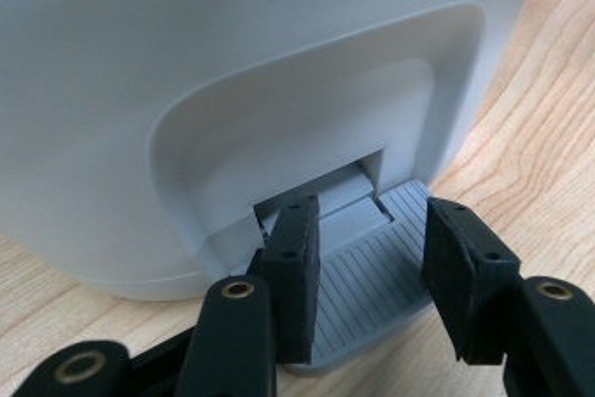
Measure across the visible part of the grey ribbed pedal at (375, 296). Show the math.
Physical size ≈ 2.5 cm
Opposite edges: (332, 254), (403, 323)
Apparent size = √((403 - 332)² + (323 - 254)²) = 99 px
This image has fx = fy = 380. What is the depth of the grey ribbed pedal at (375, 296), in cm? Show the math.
Depth = focal length · physical size / apparent size = 380 · 2.5 / 99 = 9.6 cm
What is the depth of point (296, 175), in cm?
9.6
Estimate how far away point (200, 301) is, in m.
0.111
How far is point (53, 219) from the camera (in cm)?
7.1
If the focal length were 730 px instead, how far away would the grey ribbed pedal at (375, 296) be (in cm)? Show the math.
Depth = focal length · physical size / apparent size = 730 · 2.5 / 99 = 18.4 cm
